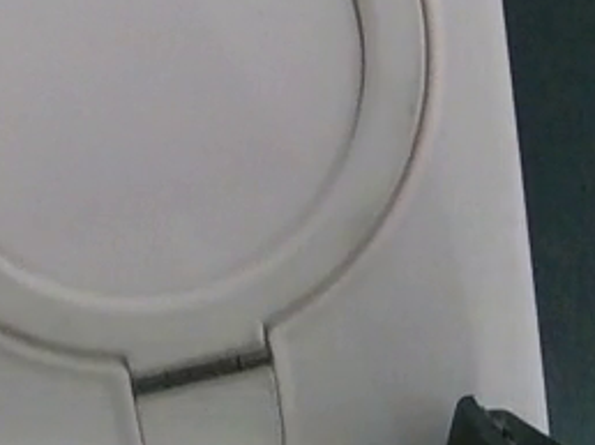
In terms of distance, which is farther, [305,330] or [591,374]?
[591,374]

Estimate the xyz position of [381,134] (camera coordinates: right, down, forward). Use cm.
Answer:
(0.8, -0.9, 9.7)

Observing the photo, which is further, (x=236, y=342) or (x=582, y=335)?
(x=582, y=335)

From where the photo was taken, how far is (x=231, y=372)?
99mm

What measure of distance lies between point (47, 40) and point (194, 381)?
0.129ft

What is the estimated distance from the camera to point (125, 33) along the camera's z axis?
3.40 inches

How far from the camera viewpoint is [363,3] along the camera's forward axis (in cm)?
9.3

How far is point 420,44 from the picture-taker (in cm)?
9.6

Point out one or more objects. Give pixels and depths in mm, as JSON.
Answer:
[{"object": "white case", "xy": [134, 47], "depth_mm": 87}]

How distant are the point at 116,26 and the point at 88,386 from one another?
0.123ft

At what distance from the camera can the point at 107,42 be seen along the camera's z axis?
86 millimetres

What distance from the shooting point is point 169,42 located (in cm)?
8.8

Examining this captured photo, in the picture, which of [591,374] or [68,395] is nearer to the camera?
[68,395]

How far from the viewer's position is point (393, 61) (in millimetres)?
95

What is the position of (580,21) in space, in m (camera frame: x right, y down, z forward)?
(0.032, -0.024, 0.111)

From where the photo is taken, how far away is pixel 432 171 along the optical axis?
0.10 metres

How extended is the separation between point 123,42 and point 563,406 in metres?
0.07
